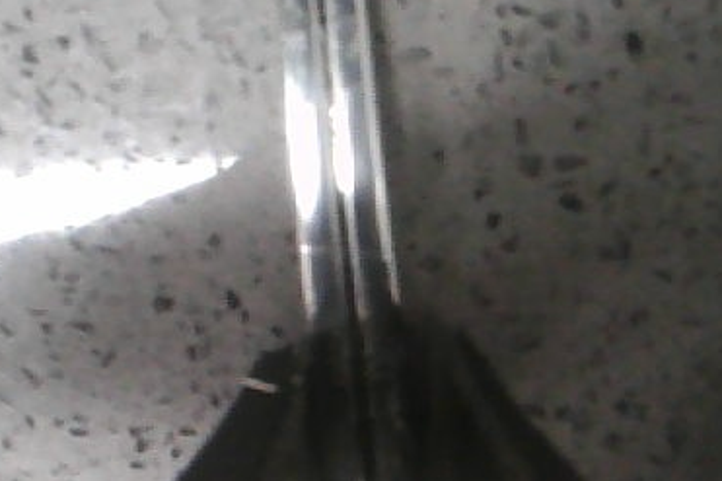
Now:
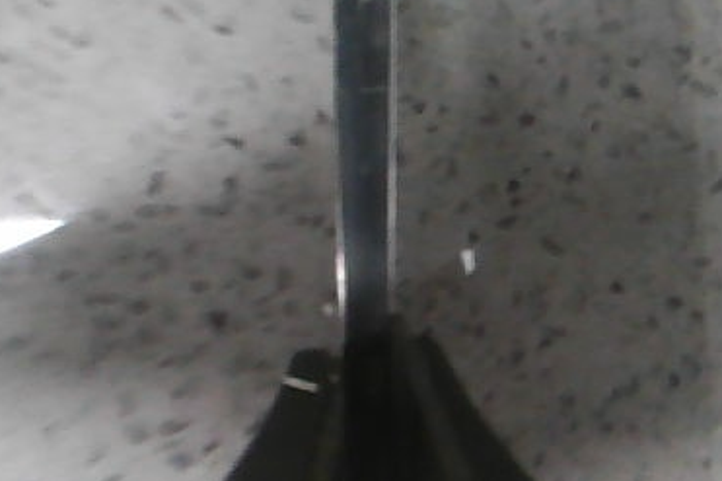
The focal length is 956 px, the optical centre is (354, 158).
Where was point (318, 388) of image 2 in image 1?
on the gripper
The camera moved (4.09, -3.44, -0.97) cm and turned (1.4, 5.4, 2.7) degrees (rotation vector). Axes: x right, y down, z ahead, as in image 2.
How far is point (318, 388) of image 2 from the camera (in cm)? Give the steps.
In image 1: it moves with the camera, so can't triangulate
Estimated depth ≈ 10.1 cm
